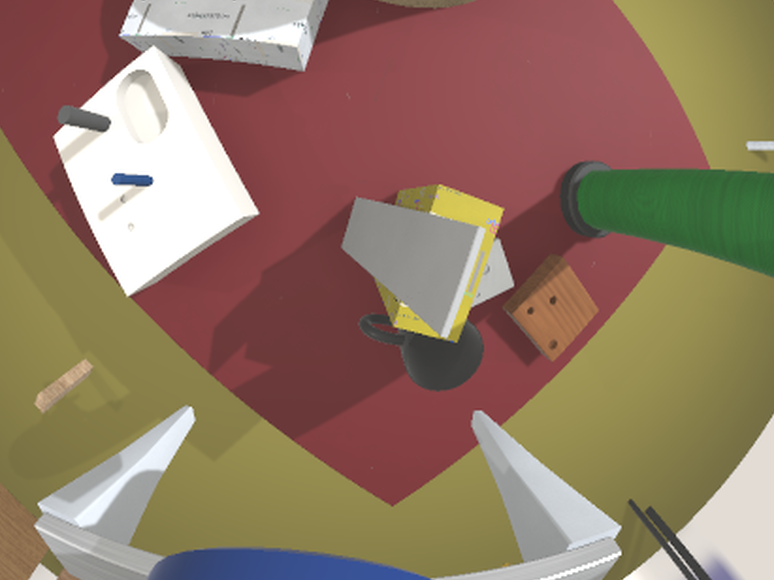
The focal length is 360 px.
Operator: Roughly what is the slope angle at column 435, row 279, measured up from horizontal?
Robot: 77 deg
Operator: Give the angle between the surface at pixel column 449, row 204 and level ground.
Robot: 0 deg
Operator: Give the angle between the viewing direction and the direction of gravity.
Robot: 16 deg
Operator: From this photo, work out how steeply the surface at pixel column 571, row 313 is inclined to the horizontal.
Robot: 0 deg
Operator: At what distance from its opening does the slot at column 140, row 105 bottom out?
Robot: 0.6 inches
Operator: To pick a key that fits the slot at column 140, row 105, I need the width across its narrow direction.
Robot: 1.7 inches
